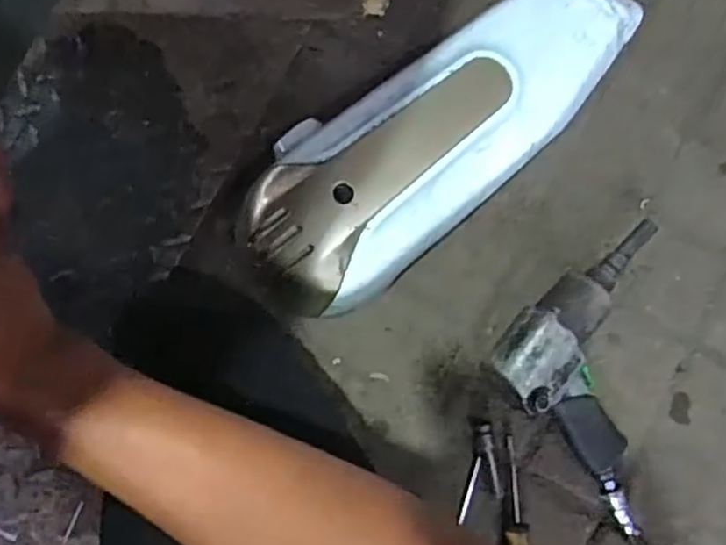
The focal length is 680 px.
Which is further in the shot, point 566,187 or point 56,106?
point 566,187

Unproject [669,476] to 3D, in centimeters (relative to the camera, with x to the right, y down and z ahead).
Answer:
(32.4, 21.8, 75.4)

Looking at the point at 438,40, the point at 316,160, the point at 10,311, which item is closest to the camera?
the point at 10,311

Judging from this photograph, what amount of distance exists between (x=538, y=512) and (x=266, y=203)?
0.430m

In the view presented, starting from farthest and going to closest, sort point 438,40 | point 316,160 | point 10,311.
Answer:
1. point 438,40
2. point 316,160
3. point 10,311

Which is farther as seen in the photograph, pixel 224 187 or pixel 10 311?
pixel 224 187

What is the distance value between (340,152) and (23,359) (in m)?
0.396

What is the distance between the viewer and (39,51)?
69.9cm

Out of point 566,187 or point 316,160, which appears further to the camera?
point 566,187

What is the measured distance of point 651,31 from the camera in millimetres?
797

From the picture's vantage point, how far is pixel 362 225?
2.180ft

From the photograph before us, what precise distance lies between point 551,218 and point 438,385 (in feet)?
0.746

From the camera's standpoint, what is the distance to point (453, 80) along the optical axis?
69.3cm

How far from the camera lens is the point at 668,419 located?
765mm

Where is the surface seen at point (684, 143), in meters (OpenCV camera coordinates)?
(0.352, -0.142, 0.788)

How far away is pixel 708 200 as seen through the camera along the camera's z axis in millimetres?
767

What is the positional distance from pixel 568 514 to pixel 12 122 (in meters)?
0.715

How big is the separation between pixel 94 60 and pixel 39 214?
174 millimetres

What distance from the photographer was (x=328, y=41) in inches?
28.97

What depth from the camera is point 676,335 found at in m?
0.769

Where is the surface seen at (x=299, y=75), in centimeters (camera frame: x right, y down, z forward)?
(-6.9, -21.2, 73.7)

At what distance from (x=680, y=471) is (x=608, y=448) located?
9.3cm

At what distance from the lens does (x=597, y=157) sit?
79.5cm
